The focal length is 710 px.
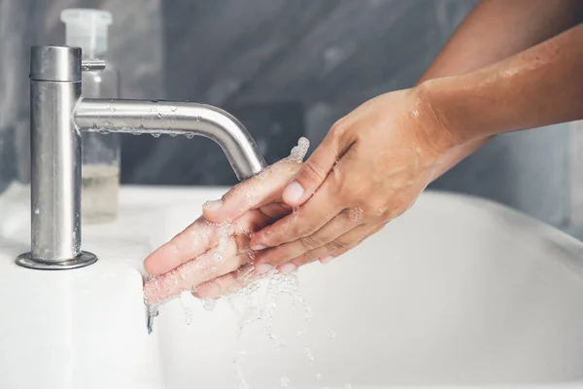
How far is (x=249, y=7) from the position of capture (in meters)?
1.06

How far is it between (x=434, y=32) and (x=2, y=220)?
67 cm

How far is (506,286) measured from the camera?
0.74m

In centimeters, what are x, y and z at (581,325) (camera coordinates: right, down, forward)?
(25, 11, 60)

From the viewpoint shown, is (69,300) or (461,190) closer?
(69,300)

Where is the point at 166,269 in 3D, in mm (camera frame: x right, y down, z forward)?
(-107, 64, 606)

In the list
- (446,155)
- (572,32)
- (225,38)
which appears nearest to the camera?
(572,32)

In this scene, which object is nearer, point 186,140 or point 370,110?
point 370,110

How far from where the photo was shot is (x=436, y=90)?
570mm

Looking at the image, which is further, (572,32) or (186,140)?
(186,140)

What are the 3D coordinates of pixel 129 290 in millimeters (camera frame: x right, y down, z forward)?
(-127, 75, 559)

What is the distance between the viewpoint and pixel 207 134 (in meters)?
0.55

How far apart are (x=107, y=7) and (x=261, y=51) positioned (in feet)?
0.77

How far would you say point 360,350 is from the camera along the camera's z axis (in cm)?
78

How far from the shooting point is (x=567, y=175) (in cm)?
109

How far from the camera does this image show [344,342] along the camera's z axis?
2.58 ft

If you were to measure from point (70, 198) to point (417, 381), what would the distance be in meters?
0.39

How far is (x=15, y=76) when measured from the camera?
34.1 inches

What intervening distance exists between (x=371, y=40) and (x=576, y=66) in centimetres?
59

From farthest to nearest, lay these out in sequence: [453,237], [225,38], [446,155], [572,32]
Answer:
[225,38] > [453,237] > [446,155] > [572,32]

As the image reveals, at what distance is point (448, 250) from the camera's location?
0.84 meters

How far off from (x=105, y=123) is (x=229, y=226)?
0.16 metres

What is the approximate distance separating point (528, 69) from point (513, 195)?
623 mm
